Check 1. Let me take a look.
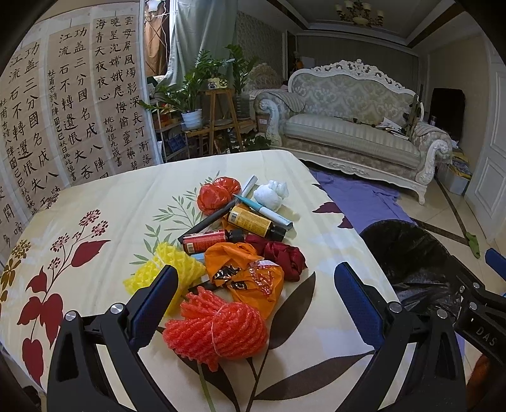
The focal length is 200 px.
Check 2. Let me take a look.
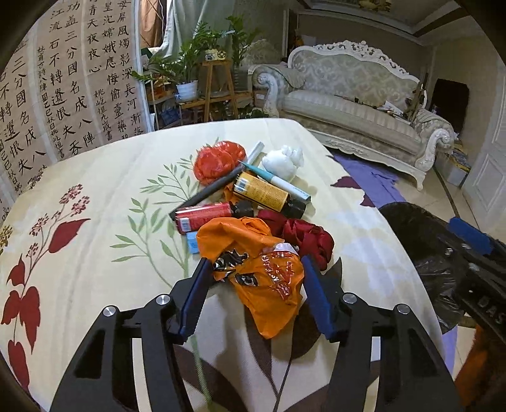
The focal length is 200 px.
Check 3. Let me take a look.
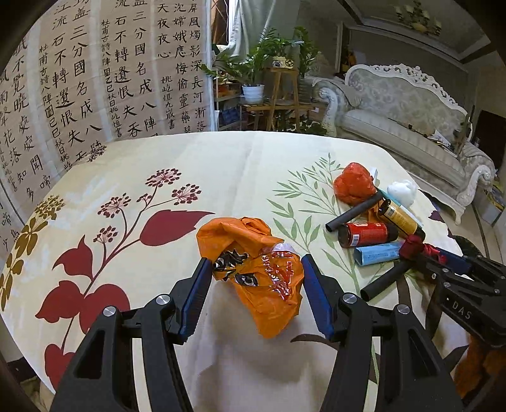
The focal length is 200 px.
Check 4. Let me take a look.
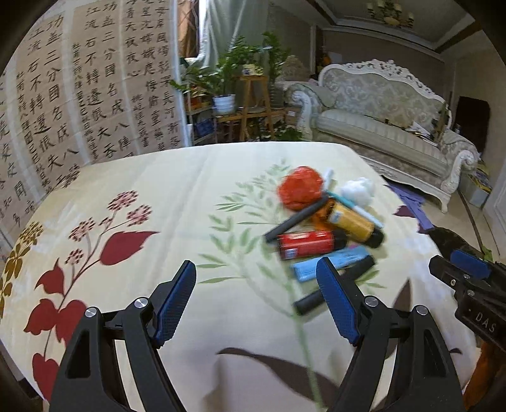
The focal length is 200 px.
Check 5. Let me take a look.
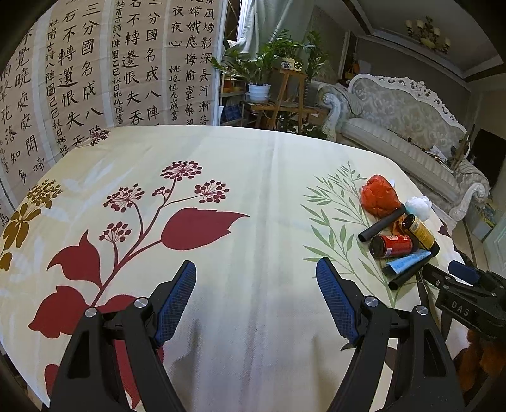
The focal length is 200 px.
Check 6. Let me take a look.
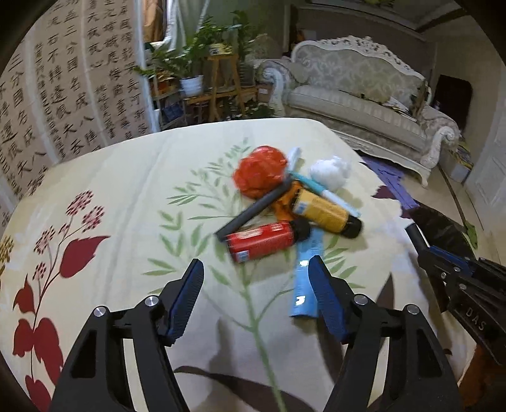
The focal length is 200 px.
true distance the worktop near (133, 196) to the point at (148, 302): 18.5 centimetres
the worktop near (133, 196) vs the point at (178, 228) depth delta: 3.2 centimetres
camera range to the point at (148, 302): 7.0 centimetres
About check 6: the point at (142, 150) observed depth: 29.3 centimetres
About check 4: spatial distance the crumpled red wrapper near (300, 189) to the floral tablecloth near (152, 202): 20.4 centimetres
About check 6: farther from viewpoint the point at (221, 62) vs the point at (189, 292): the point at (221, 62)
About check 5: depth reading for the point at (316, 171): 28.5 centimetres
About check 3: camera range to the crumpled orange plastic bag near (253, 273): 11.0 centimetres
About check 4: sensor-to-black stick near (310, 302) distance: 13.9 centimetres
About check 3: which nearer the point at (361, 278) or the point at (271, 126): the point at (361, 278)
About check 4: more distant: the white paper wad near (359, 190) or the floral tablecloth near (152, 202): the floral tablecloth
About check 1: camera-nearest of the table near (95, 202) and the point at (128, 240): the point at (128, 240)
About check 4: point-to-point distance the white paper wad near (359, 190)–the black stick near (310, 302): 14.8 centimetres
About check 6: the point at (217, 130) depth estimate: 33.4 centimetres
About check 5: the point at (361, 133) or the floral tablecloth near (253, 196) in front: the floral tablecloth near (253, 196)
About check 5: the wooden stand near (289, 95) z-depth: 122.4 centimetres
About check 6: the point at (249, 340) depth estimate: 11.2 centimetres
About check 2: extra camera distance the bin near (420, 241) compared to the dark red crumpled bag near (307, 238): 18.6 centimetres
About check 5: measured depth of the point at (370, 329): 5.5 centimetres
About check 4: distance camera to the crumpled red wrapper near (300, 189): 21.2 centimetres
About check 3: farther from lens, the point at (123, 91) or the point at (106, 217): the point at (123, 91)
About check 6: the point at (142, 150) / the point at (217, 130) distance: 14.4 centimetres
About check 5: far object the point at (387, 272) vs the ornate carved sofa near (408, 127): the ornate carved sofa near (408, 127)
